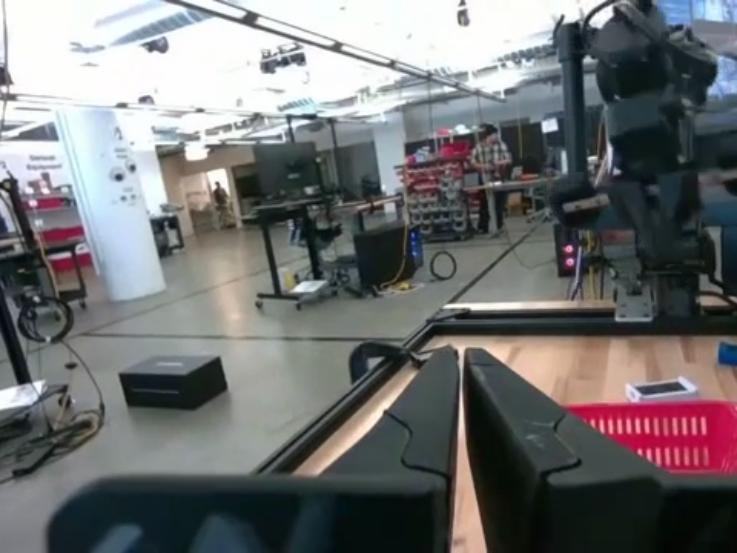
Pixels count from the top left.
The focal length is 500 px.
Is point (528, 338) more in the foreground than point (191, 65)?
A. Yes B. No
A
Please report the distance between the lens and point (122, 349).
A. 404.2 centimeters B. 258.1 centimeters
A
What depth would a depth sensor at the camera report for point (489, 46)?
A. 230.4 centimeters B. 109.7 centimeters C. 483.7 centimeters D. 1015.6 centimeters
C
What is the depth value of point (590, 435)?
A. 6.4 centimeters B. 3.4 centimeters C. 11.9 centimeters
A
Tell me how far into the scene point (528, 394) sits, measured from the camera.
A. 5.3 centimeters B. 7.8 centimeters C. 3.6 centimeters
B
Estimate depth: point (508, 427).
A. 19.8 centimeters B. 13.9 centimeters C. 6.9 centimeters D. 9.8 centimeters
C
